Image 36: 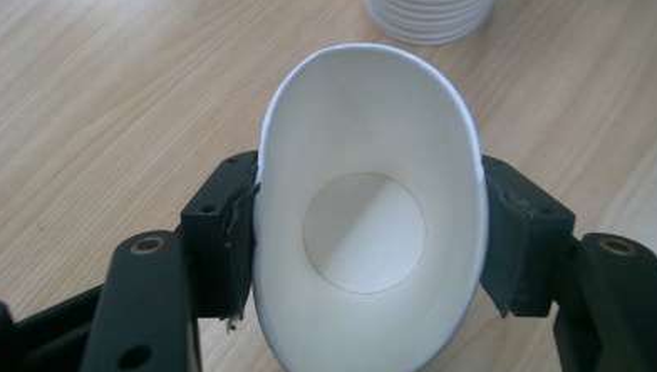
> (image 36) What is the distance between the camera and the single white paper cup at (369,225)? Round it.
16 cm
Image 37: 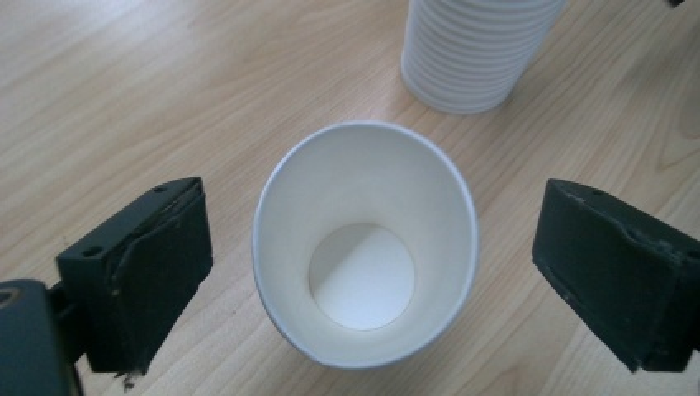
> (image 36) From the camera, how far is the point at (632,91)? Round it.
17 cm
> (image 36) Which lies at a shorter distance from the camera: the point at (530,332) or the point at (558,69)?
the point at (530,332)
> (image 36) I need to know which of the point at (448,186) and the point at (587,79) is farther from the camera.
the point at (587,79)
